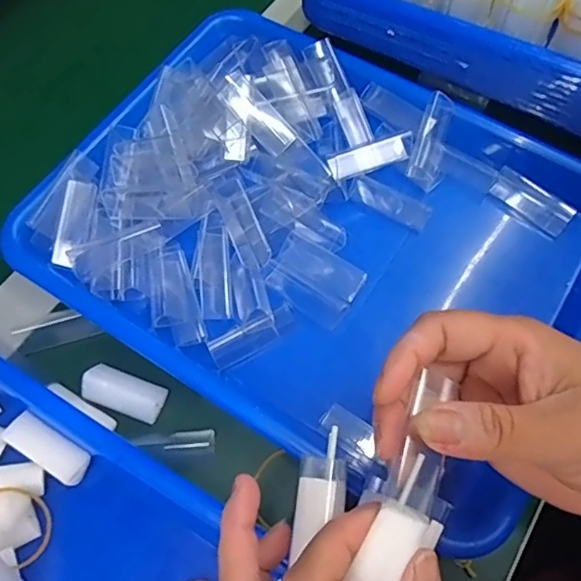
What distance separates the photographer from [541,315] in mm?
333

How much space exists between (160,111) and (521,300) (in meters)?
0.260

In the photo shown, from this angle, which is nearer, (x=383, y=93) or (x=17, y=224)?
(x=17, y=224)

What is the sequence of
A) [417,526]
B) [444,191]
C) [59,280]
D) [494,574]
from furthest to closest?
[444,191]
[59,280]
[494,574]
[417,526]

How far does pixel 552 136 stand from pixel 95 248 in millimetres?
308

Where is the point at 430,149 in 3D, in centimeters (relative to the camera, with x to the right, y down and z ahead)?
(9.3, -9.4, 36.3)

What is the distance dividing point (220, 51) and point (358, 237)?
0.180 m

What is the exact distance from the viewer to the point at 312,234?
34.2cm

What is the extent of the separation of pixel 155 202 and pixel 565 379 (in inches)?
9.81

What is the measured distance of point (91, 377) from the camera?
0.315 meters

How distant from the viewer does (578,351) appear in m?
0.217

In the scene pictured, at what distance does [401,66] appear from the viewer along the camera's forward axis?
39.8 cm

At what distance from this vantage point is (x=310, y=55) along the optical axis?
0.383 metres

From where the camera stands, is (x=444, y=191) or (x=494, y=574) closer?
(x=494, y=574)

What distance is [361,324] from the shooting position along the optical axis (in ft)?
1.087

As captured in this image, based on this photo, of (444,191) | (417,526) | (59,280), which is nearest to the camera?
(417,526)

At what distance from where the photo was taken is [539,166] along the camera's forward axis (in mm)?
351

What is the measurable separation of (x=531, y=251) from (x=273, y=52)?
0.736 ft

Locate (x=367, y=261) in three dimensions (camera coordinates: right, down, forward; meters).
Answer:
(0.049, -0.019, 0.348)

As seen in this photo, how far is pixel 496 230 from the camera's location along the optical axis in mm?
356

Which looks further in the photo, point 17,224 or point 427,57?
point 427,57

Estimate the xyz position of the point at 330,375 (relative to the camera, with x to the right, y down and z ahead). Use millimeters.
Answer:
(23, 49, 320)
